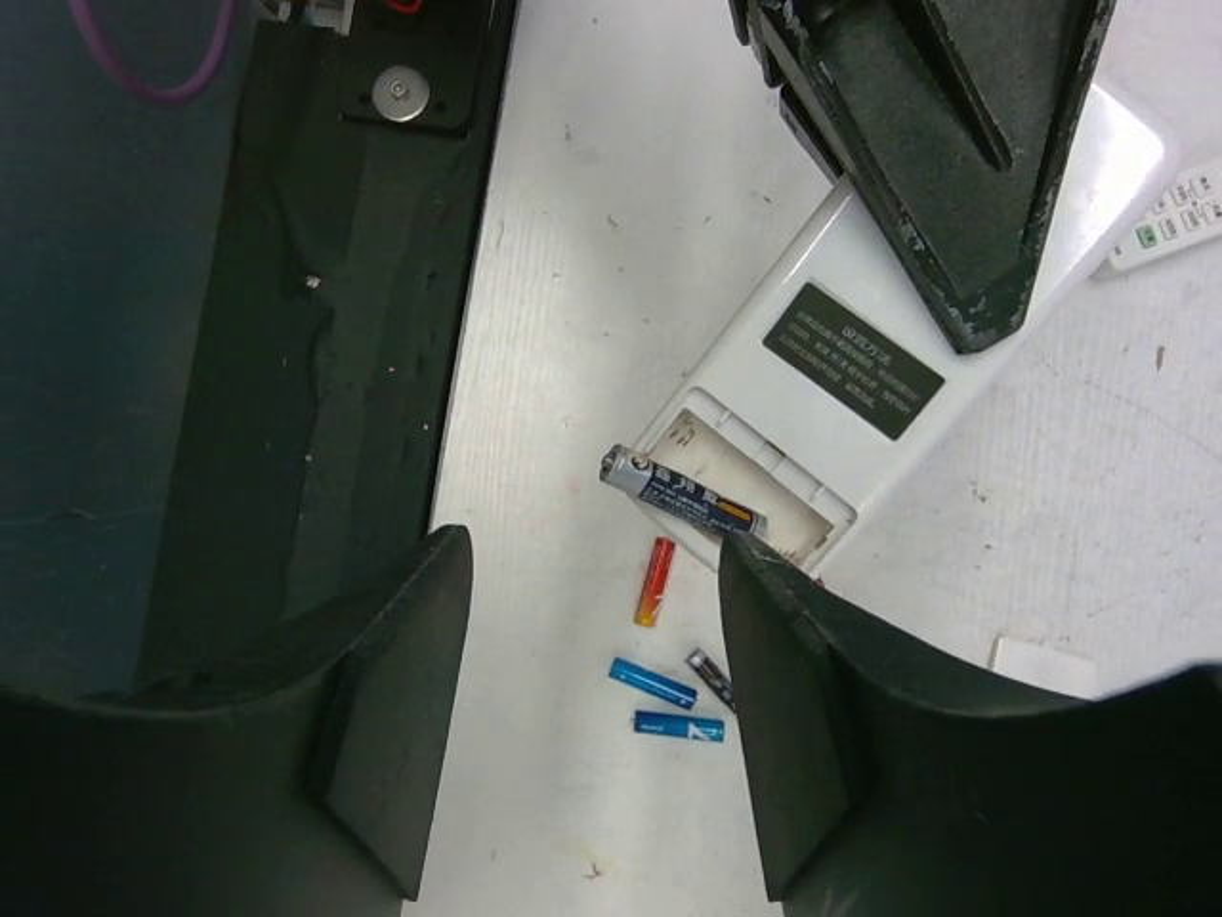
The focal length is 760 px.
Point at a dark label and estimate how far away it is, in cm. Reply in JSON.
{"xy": [821, 339], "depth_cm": 16.5}
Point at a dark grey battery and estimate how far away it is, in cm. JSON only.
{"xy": [631, 472], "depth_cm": 17.5}
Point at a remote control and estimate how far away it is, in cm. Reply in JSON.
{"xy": [1186, 218], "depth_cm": 35.2}
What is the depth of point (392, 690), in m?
0.098
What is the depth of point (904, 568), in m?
0.365
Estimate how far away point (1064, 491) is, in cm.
36.4
